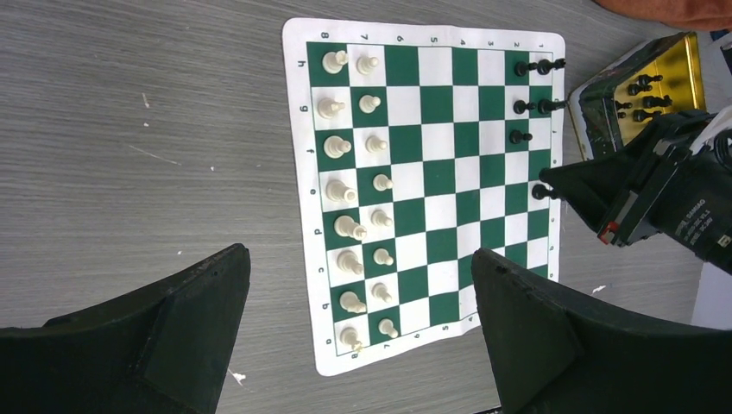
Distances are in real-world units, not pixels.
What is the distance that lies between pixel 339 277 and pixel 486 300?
0.798 feet

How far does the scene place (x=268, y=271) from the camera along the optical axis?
0.332 metres

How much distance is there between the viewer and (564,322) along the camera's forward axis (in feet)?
0.262

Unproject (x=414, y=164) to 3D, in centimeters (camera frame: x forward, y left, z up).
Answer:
(37.6, -4.9, 4.5)

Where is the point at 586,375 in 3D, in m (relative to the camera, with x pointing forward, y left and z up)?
(0.072, -0.043, -0.033)

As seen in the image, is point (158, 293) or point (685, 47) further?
point (685, 47)

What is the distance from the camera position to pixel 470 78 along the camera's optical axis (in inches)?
15.31

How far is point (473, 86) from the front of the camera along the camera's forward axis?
0.392 metres

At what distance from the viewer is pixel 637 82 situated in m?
0.495

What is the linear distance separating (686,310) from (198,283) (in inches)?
33.10

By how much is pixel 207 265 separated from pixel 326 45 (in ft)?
0.857

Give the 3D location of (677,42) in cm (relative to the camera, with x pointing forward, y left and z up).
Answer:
(43.8, -36.9, 19.8)

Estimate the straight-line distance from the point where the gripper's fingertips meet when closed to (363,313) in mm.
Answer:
246

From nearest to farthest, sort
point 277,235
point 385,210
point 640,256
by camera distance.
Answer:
point 277,235
point 385,210
point 640,256

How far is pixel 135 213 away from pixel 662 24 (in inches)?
26.48

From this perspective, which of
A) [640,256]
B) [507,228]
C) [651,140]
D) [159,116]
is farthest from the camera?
[640,256]

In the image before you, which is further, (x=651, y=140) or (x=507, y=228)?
(x=507, y=228)

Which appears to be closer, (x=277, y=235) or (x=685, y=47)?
(x=277, y=235)

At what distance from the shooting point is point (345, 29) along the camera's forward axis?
32.7 cm

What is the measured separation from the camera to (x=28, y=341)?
0.169ft

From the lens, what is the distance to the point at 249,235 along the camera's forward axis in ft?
1.052

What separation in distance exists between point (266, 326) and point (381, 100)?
23.5 cm

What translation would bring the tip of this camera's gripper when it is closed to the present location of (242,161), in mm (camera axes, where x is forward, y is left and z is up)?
(160, 100, 57)

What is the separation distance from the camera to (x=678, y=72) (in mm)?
491

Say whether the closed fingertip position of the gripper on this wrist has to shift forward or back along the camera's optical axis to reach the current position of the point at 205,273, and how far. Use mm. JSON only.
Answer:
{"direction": "back", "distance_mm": 40}

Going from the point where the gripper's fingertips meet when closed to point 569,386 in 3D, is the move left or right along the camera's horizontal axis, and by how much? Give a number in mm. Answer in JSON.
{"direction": "right", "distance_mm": 46}

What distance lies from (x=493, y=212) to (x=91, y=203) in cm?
38.3
